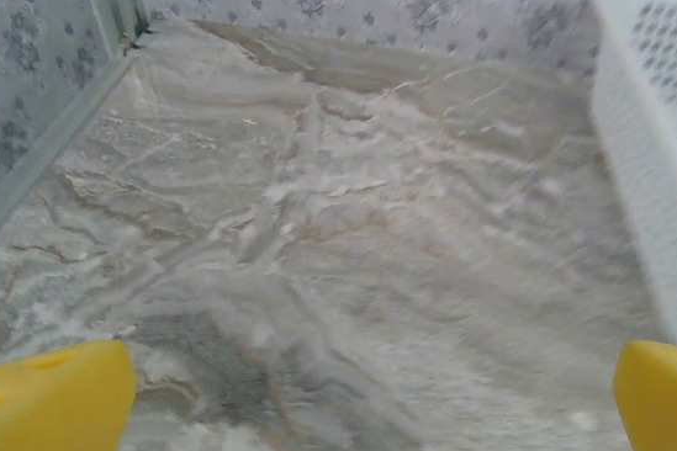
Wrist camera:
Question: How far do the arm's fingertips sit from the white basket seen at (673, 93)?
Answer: About 442 mm

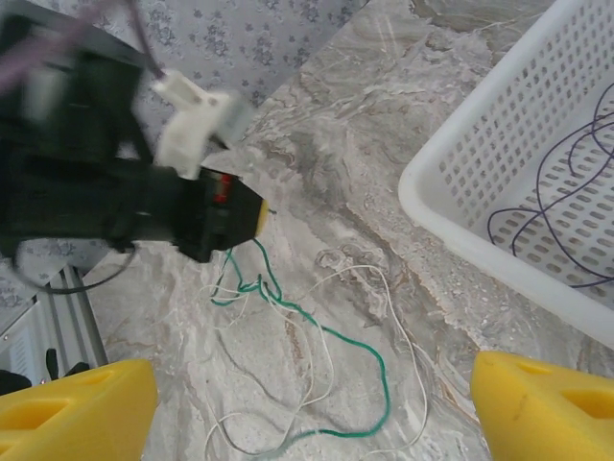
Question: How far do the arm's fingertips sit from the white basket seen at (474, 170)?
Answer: About 262 mm

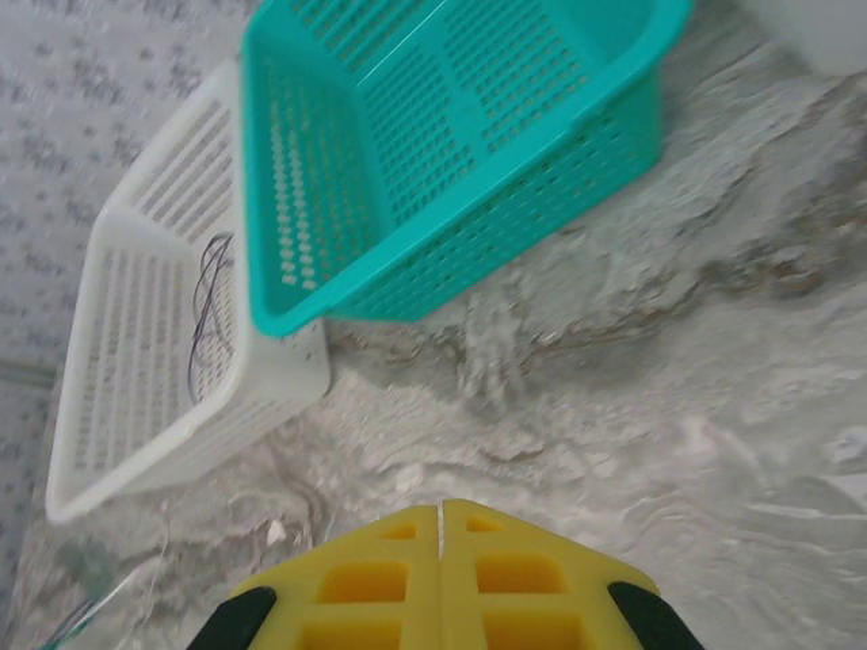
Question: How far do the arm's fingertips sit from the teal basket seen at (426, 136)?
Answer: About 381 mm

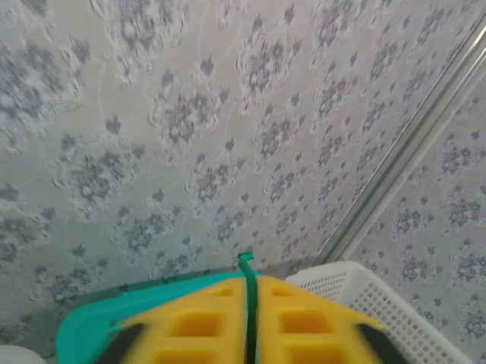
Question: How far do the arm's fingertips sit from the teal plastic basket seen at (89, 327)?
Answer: About 248 mm

